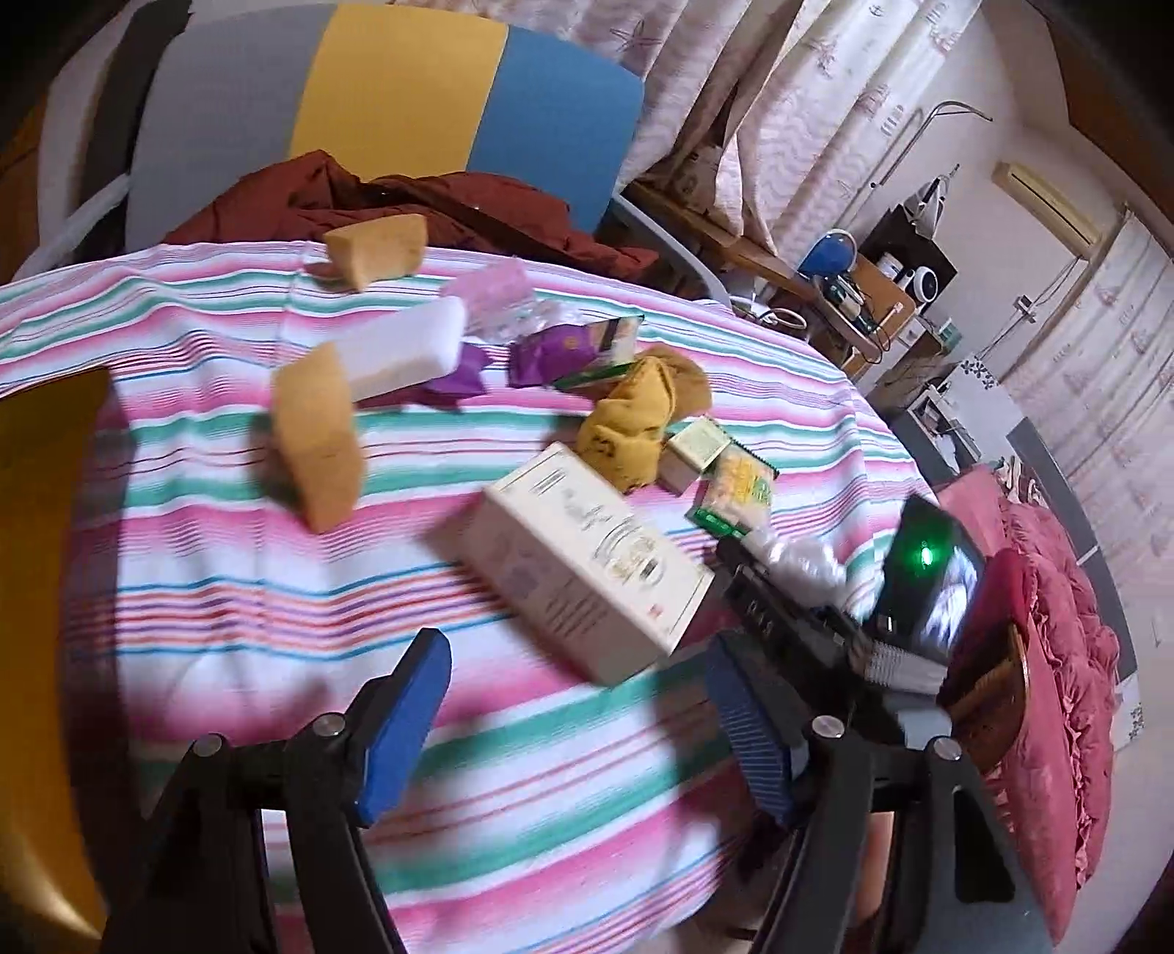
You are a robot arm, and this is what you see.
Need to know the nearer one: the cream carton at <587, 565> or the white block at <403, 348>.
The cream carton
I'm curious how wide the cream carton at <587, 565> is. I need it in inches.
Around 3.8 inches
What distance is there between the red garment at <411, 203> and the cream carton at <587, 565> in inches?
Around 21.6 inches
